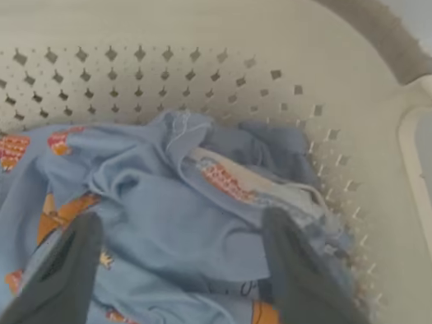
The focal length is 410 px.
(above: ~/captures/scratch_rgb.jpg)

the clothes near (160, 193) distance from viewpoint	5.1 inches.
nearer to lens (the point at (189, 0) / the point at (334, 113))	The point at (189, 0).
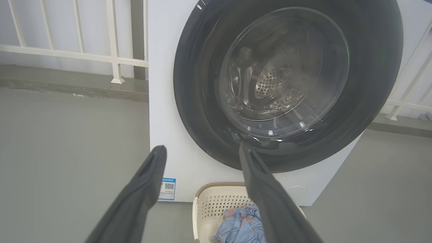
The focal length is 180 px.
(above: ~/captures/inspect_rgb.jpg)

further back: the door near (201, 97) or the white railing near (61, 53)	The white railing.
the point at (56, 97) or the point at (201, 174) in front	The point at (201, 174).
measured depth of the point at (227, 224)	20.1 inches.
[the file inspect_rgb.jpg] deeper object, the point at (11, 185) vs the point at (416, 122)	The point at (416, 122).
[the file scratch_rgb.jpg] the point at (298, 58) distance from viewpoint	6.4 inches.
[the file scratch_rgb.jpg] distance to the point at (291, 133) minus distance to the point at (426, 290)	1.7 inches.
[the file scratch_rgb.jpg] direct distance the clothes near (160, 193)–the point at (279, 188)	1.8 inches.
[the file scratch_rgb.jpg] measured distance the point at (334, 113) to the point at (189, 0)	2.9 inches.
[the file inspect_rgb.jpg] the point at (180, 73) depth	13.6 inches.
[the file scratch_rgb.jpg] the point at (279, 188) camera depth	6.0 inches.
